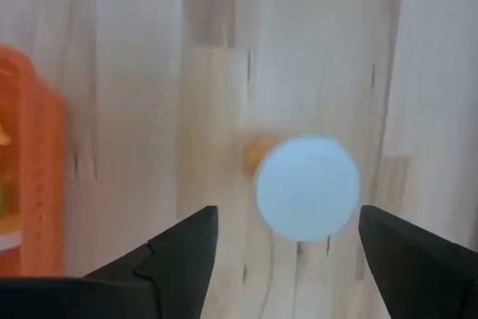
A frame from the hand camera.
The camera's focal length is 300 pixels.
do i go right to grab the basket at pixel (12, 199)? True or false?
false
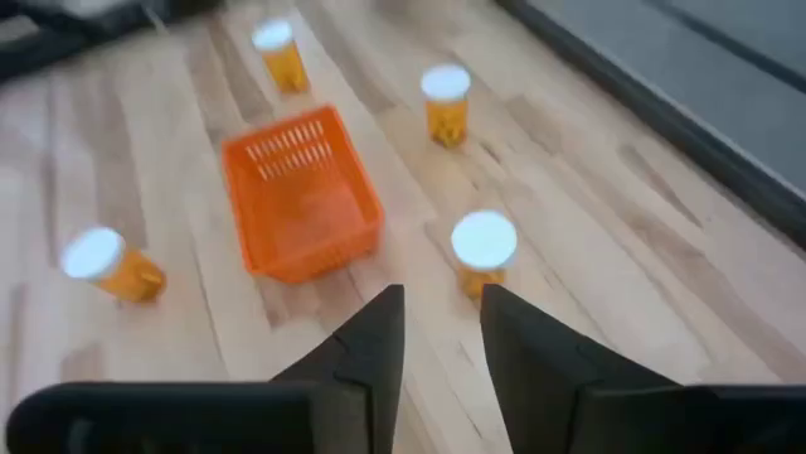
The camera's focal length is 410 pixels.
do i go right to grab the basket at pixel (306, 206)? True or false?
false
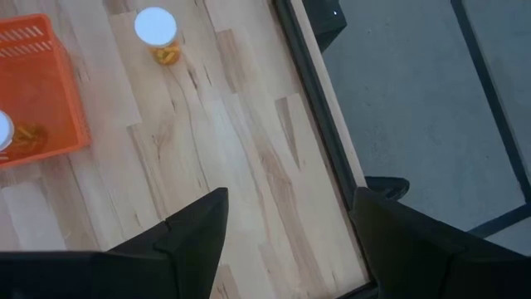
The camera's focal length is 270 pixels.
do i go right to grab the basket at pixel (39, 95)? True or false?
false
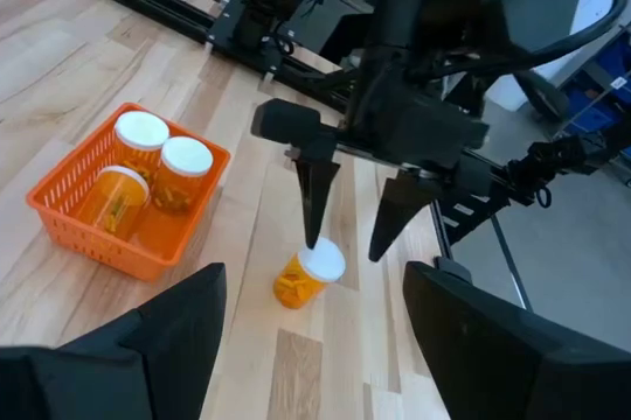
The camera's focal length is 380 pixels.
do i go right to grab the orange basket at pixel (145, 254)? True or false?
false
